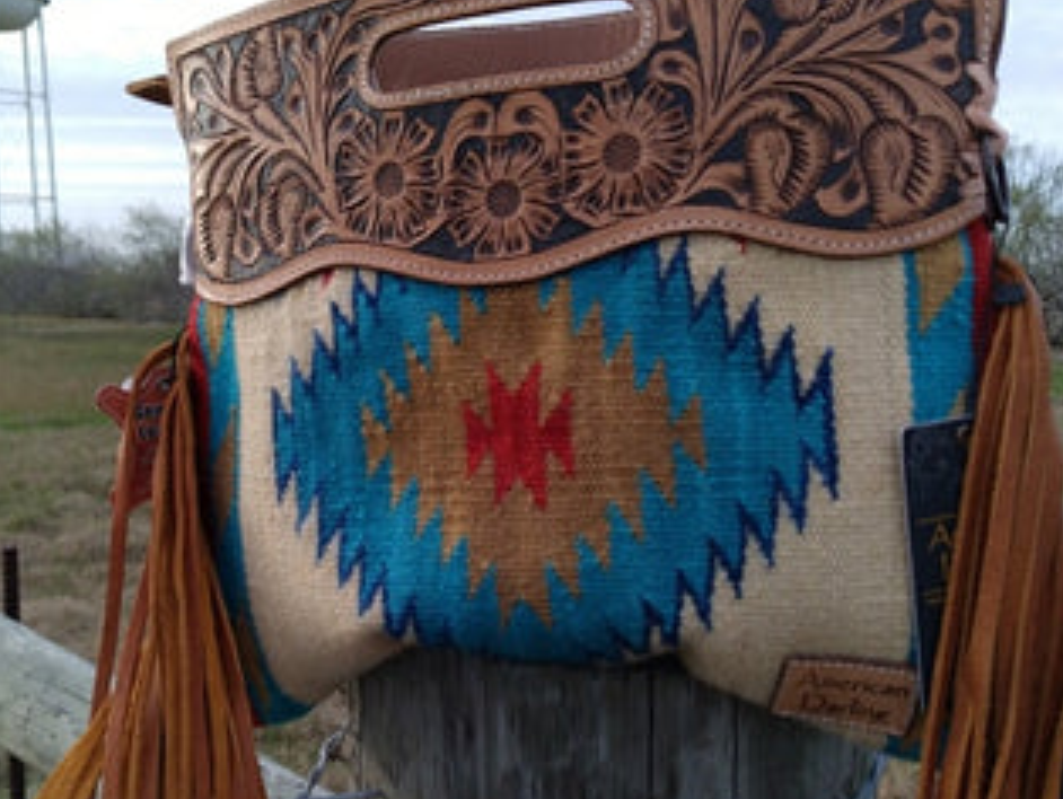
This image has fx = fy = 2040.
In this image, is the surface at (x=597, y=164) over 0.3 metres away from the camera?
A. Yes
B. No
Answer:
A
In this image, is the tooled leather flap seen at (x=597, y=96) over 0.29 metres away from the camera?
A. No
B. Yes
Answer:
B
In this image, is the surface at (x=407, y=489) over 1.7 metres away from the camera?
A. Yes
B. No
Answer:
B
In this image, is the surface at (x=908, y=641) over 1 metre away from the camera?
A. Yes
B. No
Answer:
B
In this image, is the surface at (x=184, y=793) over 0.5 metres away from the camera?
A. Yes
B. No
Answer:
A
